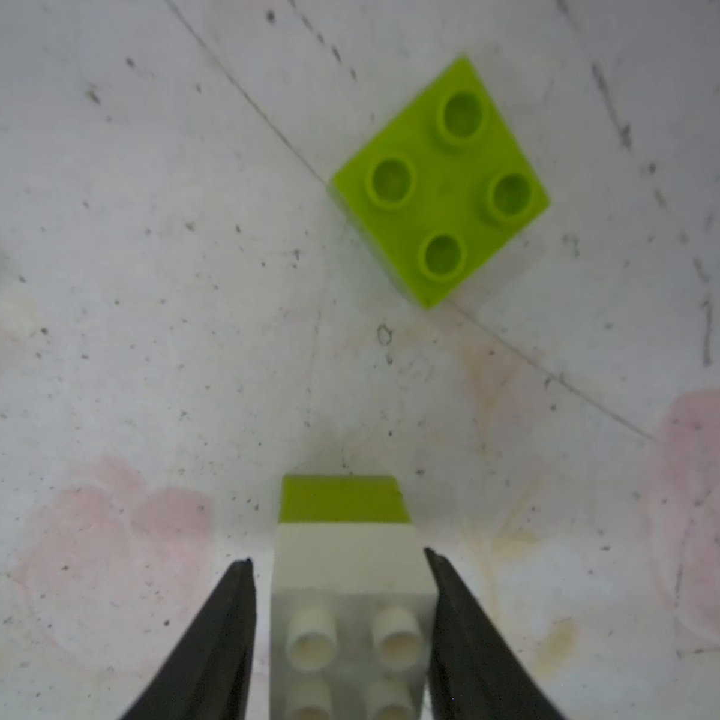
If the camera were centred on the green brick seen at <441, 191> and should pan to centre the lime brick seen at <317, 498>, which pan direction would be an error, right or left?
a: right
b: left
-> a
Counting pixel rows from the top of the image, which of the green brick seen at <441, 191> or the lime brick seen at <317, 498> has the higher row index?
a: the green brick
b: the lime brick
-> b
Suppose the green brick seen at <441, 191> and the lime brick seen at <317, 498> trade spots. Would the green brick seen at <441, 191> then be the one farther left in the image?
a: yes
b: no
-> a
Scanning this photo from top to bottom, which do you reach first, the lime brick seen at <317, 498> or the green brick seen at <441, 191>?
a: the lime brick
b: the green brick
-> b
